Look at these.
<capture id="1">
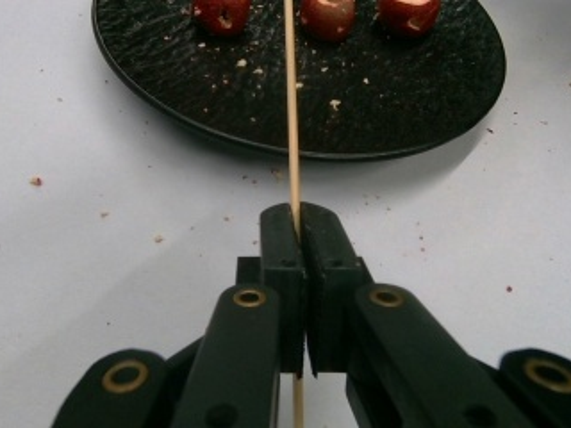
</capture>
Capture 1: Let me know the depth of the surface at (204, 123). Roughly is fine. about 145 mm
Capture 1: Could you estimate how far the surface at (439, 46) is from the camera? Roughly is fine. about 213 mm
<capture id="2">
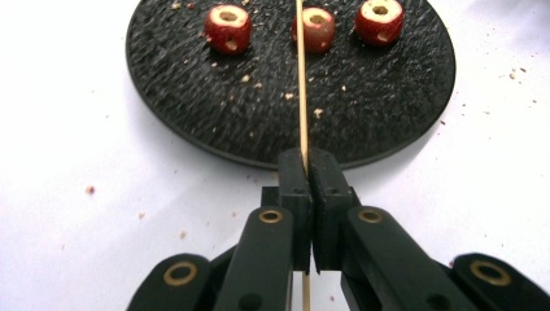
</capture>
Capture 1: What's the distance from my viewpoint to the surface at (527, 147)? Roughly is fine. about 201 mm
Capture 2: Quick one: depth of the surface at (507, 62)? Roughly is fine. about 211 mm
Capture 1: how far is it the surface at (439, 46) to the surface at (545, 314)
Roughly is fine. about 142 mm
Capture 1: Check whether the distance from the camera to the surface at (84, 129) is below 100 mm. no
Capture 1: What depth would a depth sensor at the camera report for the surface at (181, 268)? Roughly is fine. about 137 mm
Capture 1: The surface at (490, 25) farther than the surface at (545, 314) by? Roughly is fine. about 65 mm
